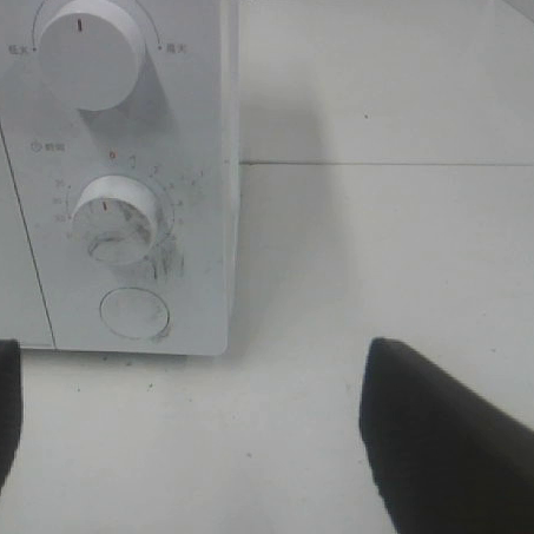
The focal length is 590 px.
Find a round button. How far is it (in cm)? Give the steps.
Position in the image: (136, 315)
Endpoints: (100, 314), (167, 314)
Span in the image = 167 - 100 = 67 px
Physical span ~ 3.4 cm
Distance from the camera = focal length * physical span / span in the image = 590 * 3.4 / 67 = 29.9 cm
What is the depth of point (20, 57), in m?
0.23
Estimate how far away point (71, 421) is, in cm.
29.9
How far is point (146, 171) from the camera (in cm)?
25.0
